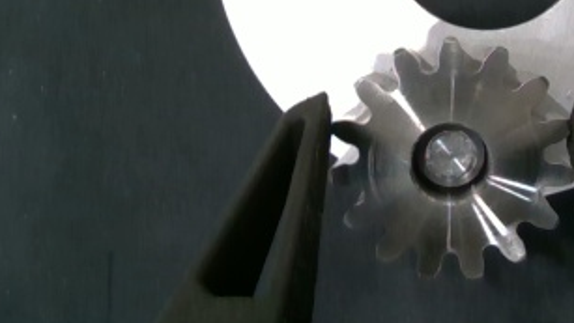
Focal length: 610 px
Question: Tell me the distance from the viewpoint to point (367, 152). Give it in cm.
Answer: 12.2 cm

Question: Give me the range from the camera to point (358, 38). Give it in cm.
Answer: 14.6 cm

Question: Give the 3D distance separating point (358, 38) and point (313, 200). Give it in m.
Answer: 0.061 m

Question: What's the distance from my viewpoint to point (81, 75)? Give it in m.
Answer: 0.176 m

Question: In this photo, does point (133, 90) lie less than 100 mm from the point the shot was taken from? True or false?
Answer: false

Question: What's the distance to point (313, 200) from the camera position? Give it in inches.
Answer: 3.9 in

